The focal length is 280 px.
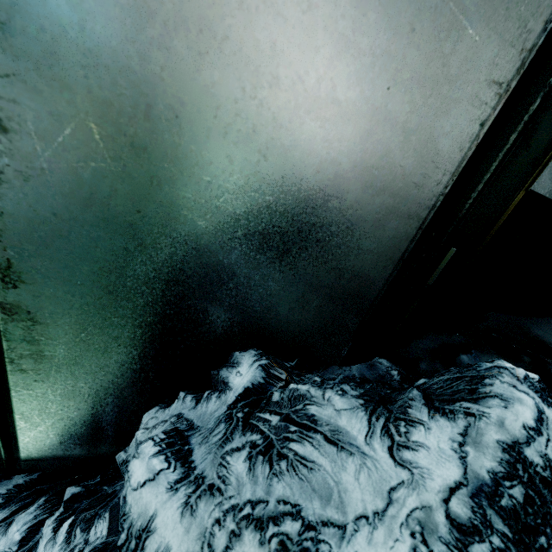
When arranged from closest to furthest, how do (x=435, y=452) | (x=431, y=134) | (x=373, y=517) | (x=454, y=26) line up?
(x=373, y=517)
(x=435, y=452)
(x=454, y=26)
(x=431, y=134)

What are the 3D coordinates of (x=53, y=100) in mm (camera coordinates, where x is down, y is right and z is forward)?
(-465, -589, 732)

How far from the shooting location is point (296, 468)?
0.65 metres

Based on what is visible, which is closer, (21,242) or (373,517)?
(373,517)

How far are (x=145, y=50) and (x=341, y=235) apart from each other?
0.87 m

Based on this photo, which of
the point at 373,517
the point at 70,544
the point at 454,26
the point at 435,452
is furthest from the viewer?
the point at 70,544

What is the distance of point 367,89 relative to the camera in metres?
0.89

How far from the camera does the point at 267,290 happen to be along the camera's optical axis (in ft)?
4.04

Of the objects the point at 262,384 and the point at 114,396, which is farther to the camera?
the point at 114,396

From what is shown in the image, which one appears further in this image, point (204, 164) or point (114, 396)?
point (114, 396)

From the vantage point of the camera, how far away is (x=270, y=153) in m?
0.93

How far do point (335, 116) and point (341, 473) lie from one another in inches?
39.7

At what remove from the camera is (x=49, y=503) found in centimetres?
141

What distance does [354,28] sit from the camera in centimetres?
80

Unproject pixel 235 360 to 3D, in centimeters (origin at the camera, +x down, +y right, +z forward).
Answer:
(40, -19, 129)

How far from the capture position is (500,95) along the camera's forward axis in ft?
3.29

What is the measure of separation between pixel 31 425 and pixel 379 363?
1825mm

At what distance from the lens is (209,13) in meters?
0.71

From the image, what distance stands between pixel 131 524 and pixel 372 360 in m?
1.40

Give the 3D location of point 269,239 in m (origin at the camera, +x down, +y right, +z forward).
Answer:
(-0.15, -0.03, 1.10)

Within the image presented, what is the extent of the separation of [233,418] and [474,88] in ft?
4.75

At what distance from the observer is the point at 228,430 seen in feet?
3.00

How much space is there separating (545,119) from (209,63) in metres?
1.30
